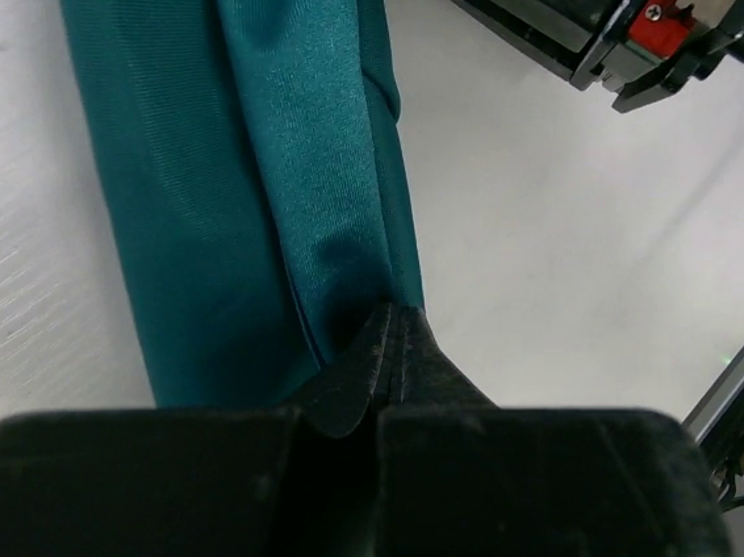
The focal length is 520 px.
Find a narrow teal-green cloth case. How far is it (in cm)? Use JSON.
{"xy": [234, 71], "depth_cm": 12.0}
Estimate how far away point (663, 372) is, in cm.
30.7
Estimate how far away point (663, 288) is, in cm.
27.6
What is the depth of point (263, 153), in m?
0.126
